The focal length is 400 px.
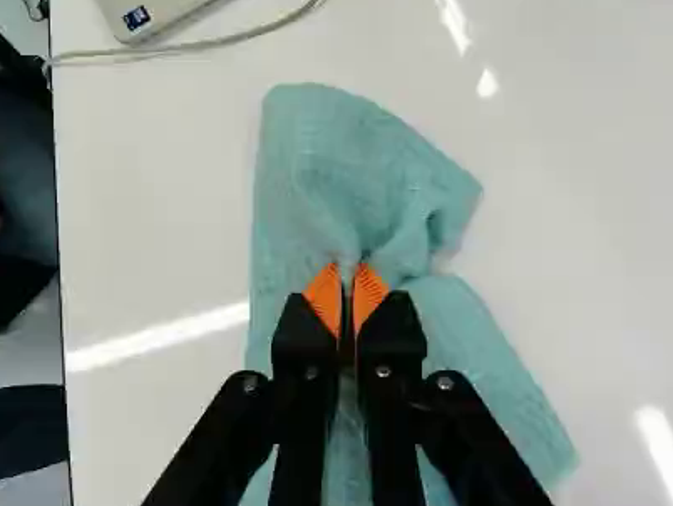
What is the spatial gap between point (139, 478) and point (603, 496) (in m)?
0.23

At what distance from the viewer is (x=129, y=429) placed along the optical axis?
0.23 meters

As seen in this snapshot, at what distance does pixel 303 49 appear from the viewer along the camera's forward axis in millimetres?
273

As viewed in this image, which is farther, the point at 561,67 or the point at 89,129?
the point at 89,129

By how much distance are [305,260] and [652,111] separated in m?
0.23

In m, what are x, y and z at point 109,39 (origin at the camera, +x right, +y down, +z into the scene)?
(-0.177, -0.167, 0.297)

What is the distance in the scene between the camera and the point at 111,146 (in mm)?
276

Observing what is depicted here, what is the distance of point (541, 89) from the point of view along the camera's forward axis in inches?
9.52

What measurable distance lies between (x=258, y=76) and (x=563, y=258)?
0.23 metres

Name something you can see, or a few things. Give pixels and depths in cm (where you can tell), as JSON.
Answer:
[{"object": "glossy white table", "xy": [613, 278], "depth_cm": 21.2}, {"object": "green towel", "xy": [345, 154], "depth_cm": 19.0}, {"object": "cable", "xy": [213, 42]}]

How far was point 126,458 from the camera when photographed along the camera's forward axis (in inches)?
8.93

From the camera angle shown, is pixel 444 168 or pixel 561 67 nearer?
pixel 444 168

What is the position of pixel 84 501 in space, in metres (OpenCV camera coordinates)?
(-0.133, 0.131, 0.225)

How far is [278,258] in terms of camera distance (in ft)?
0.66

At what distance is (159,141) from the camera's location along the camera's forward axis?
271 millimetres

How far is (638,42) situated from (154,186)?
331 millimetres

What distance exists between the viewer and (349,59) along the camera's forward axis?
266 millimetres

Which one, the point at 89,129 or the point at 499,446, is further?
the point at 89,129
